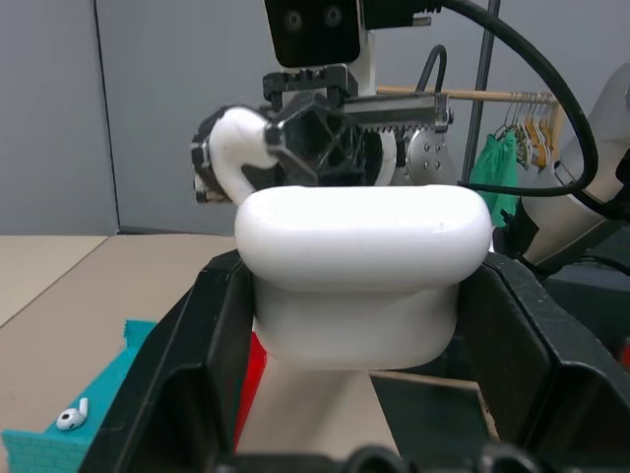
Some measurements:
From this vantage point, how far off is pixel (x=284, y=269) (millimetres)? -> The depth is 75 mm.
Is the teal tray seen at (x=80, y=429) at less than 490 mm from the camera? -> yes
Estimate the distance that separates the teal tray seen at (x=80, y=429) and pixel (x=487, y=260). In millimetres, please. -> Just about 340 mm.
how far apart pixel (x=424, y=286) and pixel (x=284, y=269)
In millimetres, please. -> Just about 29 mm.
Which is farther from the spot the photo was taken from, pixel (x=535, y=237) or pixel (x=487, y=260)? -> The farther one is pixel (x=535, y=237).
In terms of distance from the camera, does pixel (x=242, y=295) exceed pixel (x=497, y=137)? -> no
